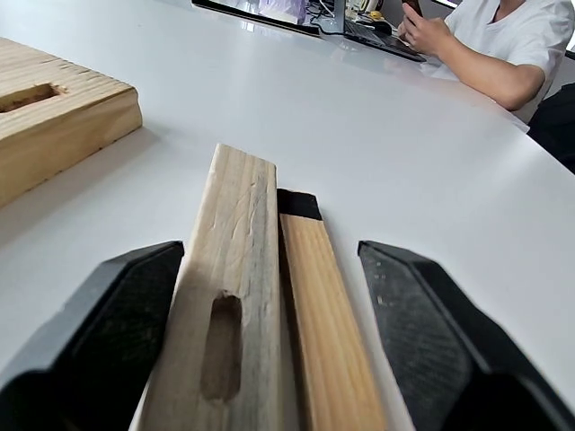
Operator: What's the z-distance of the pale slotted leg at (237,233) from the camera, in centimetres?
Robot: I'd say 11.1 cm.
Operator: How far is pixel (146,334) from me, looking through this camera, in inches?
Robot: Close to 2.8 in.
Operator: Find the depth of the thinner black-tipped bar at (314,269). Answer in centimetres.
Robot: Close to 11.6 cm.
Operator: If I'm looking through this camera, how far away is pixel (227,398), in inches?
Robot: Maybe 2.8 in.
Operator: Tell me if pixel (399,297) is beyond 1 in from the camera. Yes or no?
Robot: yes
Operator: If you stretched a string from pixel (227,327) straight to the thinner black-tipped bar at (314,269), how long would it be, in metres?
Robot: That's roughly 0.046 m.
